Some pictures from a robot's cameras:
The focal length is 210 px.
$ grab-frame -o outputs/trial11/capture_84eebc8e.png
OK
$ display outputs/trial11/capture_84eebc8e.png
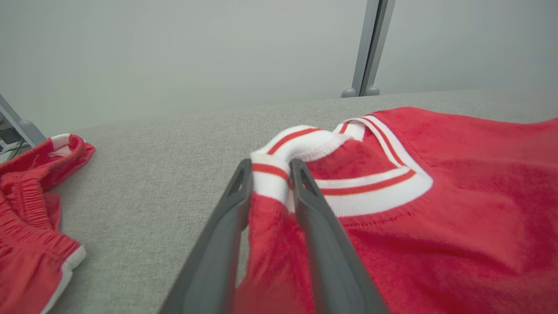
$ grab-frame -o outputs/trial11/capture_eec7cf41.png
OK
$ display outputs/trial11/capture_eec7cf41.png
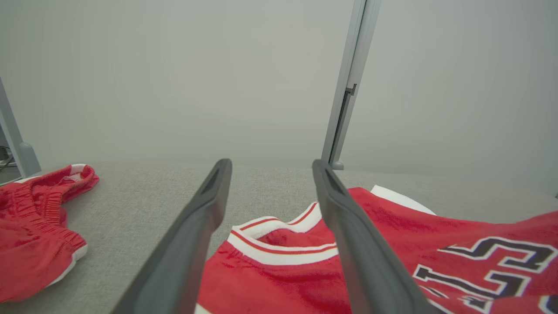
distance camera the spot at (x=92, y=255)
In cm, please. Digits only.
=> 20.4
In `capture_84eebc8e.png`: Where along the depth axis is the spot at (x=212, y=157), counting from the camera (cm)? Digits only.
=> 22.4
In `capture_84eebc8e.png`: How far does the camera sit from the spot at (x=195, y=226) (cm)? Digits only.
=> 16.2
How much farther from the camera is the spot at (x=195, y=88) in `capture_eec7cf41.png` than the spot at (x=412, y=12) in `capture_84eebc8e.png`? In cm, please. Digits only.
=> 11.7
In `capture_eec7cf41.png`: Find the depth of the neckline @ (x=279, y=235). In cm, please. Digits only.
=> 23.4
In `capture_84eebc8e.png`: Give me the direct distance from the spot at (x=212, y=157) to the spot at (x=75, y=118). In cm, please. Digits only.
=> 64.9
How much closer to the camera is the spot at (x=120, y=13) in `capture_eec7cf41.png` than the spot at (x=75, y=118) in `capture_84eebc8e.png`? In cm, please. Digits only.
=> 8.5
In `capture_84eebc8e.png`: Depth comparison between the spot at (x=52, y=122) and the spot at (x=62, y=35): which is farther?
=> spot at (x=52, y=122)
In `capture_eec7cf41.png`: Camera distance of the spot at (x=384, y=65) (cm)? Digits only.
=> 60.5
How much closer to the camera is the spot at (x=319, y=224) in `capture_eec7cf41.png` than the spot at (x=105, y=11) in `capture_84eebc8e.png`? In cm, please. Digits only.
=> 17.8
